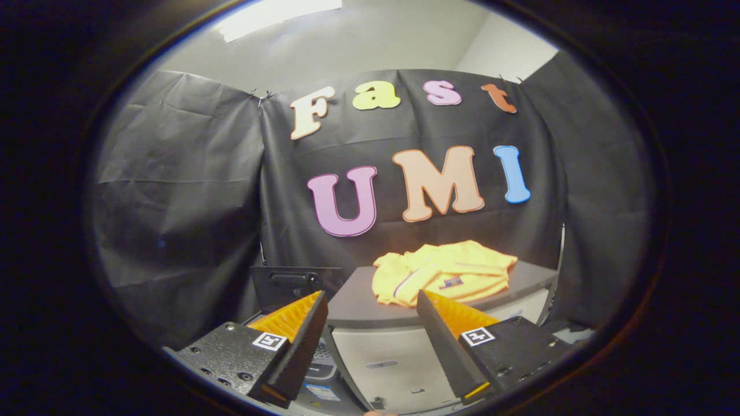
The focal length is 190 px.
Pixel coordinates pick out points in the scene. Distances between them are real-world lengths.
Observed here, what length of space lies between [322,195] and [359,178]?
0.183 meters

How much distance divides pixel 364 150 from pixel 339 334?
72.0 cm

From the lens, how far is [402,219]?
2.370 feet

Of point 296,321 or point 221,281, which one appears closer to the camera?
point 296,321

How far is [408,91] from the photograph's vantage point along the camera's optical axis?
71.1 cm

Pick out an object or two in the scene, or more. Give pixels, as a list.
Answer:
- cloth wall (173,190)

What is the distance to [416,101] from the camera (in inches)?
27.65

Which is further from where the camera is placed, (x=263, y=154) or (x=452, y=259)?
(x=263, y=154)

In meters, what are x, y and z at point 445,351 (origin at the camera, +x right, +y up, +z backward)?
(0.036, -0.080, -0.067)

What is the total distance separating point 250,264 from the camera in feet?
2.280

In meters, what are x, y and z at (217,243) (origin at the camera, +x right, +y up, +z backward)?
(-0.615, -0.125, -0.540)

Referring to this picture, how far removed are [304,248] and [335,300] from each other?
0.563m

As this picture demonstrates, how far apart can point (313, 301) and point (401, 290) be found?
0.579 feet

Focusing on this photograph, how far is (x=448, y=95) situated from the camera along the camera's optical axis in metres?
0.684

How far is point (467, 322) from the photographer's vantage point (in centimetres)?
8.3

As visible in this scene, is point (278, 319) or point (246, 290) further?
point (246, 290)

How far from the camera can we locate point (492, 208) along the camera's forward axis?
669mm

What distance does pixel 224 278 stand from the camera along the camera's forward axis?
542mm
